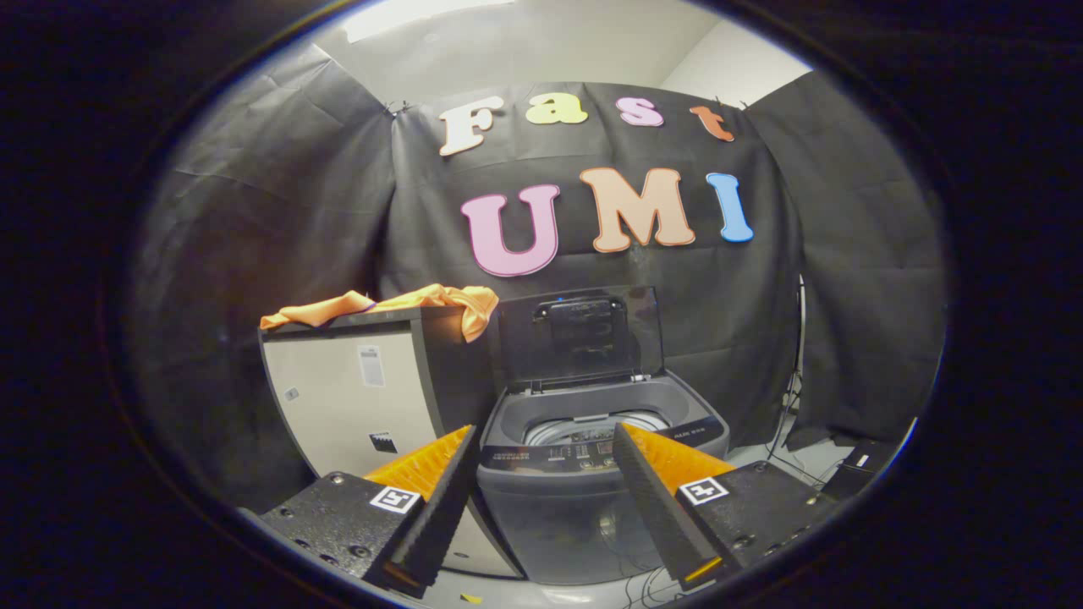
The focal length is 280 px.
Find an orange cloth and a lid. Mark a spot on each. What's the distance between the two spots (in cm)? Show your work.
Orange cloth: pixel (475, 297), depth ≈ 48.2 cm
Lid: pixel (580, 335), depth ≈ 59.7 cm
Difference across the image ≈ 21.7 cm
Depth difference = 59.7 - 48.2 = 11.5 cm
Total distance = sqrt(difference across the image^2 + depth difference^2) = sqrt(21.7^2 + 11.5^2) = 24.6 cm
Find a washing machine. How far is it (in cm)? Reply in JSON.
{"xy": [588, 379], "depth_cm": 59.7}
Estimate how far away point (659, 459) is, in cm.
9.7
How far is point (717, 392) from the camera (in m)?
0.898
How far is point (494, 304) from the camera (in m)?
0.522
